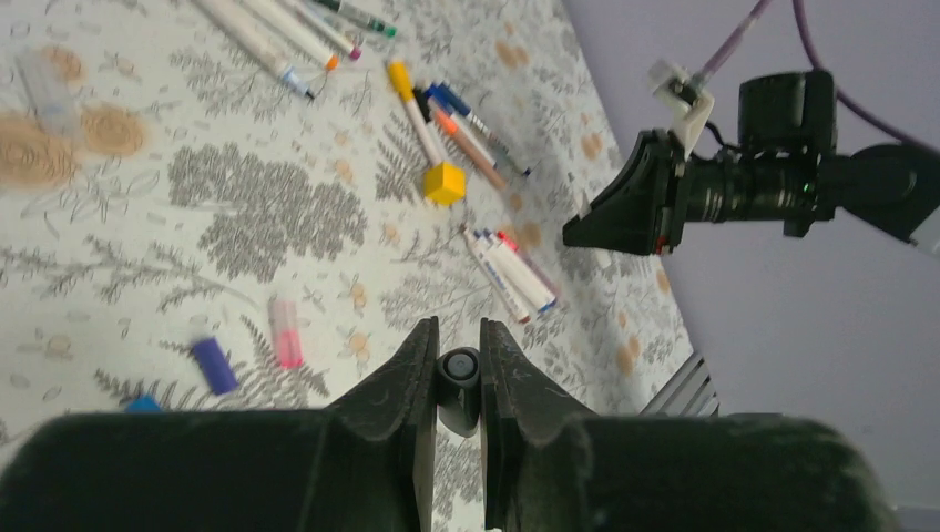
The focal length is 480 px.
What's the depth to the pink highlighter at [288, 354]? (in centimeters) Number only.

28.1

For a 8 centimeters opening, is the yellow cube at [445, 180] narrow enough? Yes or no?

Yes.

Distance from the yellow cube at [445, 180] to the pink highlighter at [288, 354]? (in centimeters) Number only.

19.4

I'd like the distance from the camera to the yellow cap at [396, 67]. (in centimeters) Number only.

42.0

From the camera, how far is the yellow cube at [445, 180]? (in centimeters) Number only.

40.1

